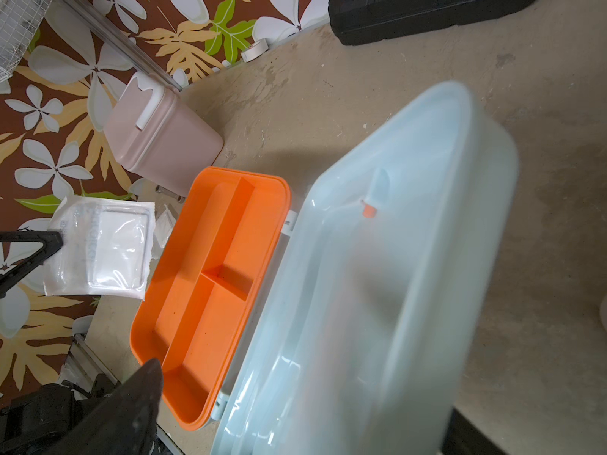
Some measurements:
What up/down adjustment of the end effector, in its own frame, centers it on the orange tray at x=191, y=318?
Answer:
Move the gripper 11.3cm down.
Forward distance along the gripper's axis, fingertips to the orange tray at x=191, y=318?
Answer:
Approximately 13.8cm.
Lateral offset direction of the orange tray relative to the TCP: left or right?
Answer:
I'm going with left.
